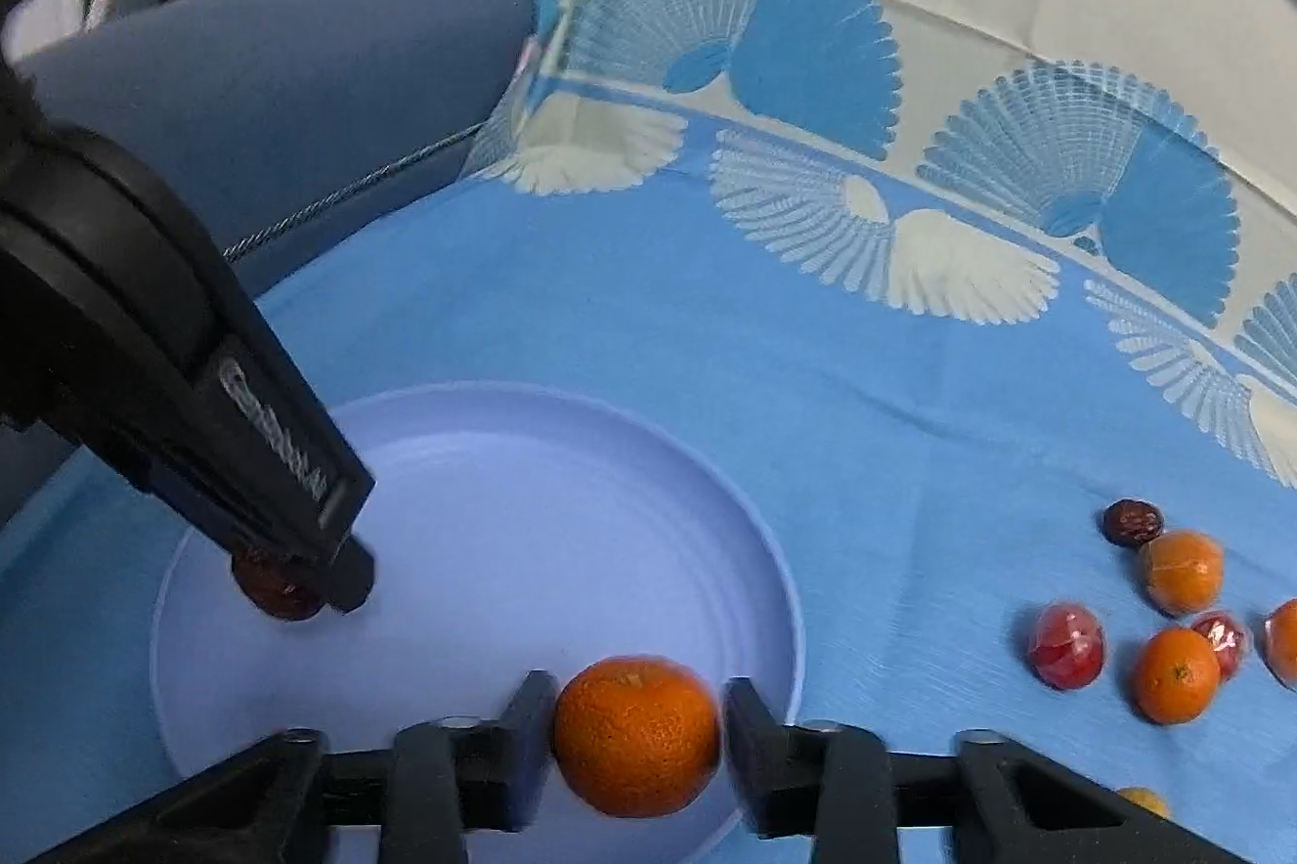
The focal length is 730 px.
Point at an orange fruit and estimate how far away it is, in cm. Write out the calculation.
Position in the image: (633, 718)
Edges: (636, 657), (636, 817)
Span in the image = 817 - 657 = 160 px
Physical span: about 2.9 cm
Distance from the camera = focal length * physical span / span in the image = 730 * 2.9 / 160 = 13.2 cm
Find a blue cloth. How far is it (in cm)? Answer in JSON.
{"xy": [931, 471], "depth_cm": 31.1}
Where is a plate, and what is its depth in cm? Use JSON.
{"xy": [536, 529], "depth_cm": 25.2}
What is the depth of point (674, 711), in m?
0.123
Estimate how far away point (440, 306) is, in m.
0.355
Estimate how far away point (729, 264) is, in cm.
41.8
